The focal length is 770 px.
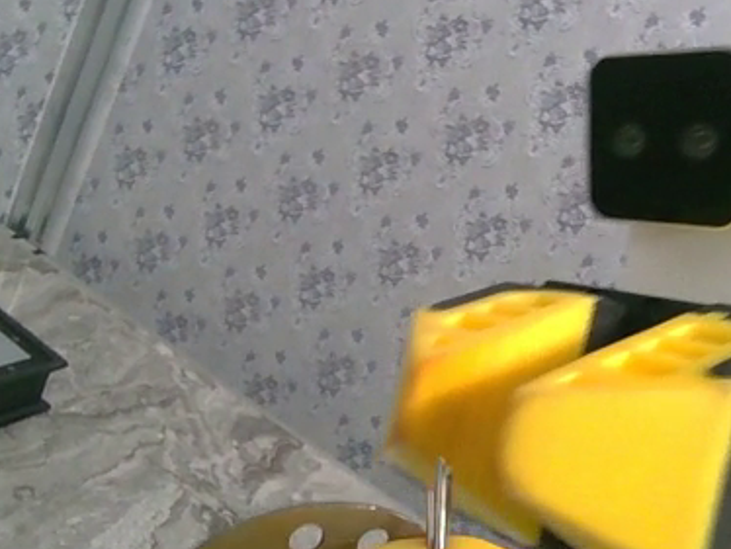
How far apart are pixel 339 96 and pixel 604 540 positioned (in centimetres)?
63.9

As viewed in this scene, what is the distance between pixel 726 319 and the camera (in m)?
0.154

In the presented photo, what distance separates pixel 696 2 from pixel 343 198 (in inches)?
13.58

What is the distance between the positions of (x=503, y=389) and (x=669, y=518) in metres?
0.042

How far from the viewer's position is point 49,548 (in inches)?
18.19

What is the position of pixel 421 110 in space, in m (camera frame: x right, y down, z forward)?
(0.051, -0.147, 0.690)

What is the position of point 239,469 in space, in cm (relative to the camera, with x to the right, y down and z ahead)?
(-9.9, 15.4, 60.9)

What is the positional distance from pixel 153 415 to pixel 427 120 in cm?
34.2

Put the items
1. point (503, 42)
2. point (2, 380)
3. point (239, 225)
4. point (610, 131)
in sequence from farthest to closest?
point (239, 225) → point (503, 42) → point (2, 380) → point (610, 131)

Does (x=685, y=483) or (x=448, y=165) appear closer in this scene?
(x=685, y=483)

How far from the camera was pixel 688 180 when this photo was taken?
6.98 inches

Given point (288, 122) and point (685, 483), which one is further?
point (288, 122)

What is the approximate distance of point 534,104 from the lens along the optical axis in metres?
0.653

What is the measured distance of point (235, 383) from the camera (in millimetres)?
801

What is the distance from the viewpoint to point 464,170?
68.4 centimetres

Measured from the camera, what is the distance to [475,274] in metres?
0.694

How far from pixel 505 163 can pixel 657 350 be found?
21.50 inches

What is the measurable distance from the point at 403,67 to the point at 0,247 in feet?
1.370

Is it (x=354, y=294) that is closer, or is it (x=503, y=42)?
(x=503, y=42)

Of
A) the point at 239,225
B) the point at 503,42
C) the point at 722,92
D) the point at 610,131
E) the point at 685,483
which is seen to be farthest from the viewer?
the point at 239,225

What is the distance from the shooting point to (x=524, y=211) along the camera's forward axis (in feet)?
2.198

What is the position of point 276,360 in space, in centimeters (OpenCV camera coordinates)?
(-8.9, 8.7, 78.0)

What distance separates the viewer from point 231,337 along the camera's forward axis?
0.795 meters
